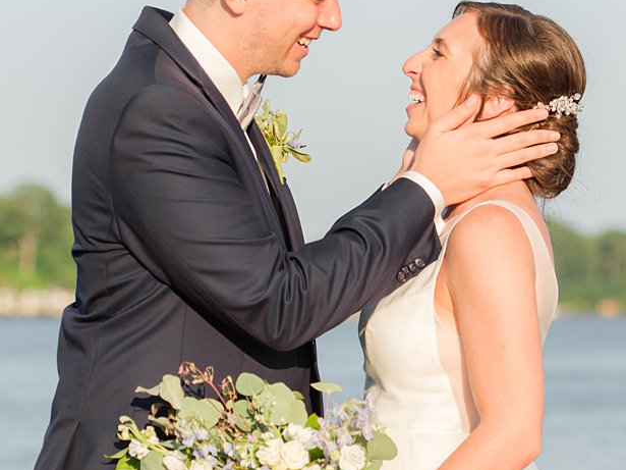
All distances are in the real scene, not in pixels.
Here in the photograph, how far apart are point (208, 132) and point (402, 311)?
0.84 metres

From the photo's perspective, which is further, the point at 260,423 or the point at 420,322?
the point at 420,322

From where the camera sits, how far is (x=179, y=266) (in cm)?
353

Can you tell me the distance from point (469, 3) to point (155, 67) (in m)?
0.99

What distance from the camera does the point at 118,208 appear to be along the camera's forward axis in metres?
3.65

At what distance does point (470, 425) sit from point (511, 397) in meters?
0.41

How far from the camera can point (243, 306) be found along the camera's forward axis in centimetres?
346

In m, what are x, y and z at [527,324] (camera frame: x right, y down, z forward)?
(0.49, 0.20, 3.84)

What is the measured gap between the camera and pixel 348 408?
3.46 meters

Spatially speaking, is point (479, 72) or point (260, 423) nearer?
point (260, 423)

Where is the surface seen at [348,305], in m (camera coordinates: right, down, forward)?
(0.07, 0.15, 3.52)

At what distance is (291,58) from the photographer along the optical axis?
3.86 meters

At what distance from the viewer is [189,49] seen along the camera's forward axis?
12.5ft

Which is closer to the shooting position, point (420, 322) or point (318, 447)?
point (318, 447)

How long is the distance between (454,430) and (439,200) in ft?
2.34

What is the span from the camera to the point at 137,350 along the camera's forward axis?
12.1 ft

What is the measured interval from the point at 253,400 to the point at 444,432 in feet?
2.67

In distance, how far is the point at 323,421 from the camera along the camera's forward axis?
347 cm

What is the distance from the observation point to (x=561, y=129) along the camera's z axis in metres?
4.21

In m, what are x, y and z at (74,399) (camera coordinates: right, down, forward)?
(-0.52, 0.36, 3.71)

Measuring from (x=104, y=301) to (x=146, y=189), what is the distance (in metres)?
0.30
